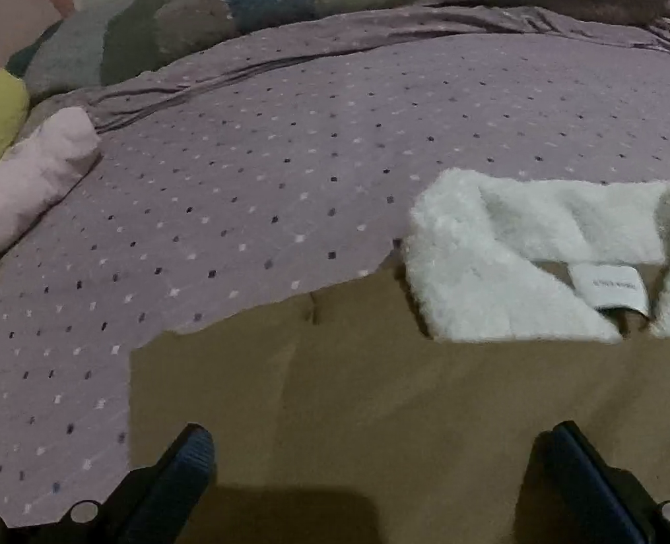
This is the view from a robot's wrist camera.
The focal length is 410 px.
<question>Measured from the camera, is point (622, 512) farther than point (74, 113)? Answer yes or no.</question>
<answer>No</answer>
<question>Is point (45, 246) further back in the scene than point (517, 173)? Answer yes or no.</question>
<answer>Yes</answer>
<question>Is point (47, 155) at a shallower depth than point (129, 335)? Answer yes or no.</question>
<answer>No</answer>
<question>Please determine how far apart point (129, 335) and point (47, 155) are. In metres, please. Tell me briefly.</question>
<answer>The estimated distance from point (47, 155) to point (129, 335) is 0.426 m.</answer>
